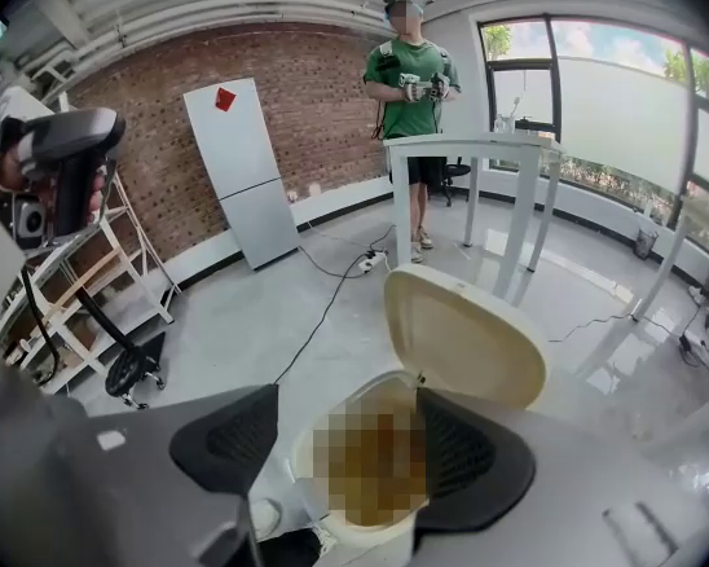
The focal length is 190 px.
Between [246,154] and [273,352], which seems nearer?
[273,352]

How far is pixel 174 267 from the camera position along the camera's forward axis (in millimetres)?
1498

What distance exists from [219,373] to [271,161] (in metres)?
1.463

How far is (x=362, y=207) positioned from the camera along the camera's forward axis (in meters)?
2.618

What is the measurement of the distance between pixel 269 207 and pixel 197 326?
103.8 centimetres

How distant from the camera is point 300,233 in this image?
7.115 feet

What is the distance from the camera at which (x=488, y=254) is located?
4.143 ft

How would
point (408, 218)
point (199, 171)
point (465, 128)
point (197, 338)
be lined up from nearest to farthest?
point (408, 218)
point (197, 338)
point (199, 171)
point (465, 128)

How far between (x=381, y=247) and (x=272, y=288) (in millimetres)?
897

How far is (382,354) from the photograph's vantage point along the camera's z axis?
0.785 meters

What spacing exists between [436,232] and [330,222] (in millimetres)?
1258

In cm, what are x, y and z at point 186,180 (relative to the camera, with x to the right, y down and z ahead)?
(-152.7, -96.9, 134.1)

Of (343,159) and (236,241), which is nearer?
(236,241)

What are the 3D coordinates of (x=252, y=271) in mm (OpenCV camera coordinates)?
(-901, -116, 1608)

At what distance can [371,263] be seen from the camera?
1.306 metres

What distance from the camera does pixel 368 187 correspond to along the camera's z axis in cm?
255.5

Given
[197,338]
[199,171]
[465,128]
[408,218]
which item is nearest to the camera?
[408,218]

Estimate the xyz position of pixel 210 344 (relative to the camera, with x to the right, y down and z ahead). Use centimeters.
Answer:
(-85.9, 36.0, 96.2)

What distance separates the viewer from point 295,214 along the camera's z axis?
2.118 metres

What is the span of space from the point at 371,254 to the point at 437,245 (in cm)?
53.7

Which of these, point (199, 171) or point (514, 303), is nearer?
point (514, 303)

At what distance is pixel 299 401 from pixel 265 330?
0.483 meters

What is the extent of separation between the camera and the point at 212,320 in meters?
1.143
